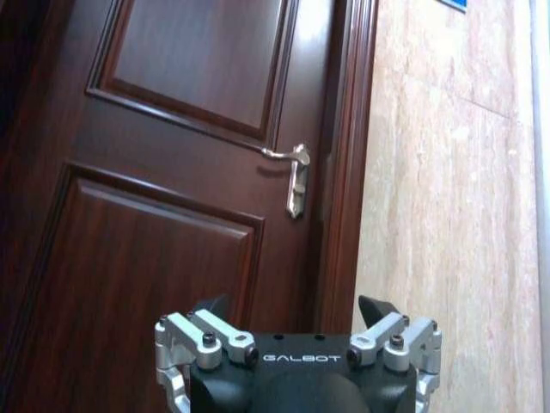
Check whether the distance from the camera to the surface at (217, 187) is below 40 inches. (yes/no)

yes

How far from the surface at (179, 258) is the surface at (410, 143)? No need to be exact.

approx. 22 inches

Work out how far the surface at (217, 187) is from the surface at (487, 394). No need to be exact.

approx. 27 inches

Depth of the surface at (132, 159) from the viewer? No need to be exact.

approx. 24 inches

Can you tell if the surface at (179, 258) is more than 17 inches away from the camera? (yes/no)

yes

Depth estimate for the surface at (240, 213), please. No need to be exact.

approx. 26 inches

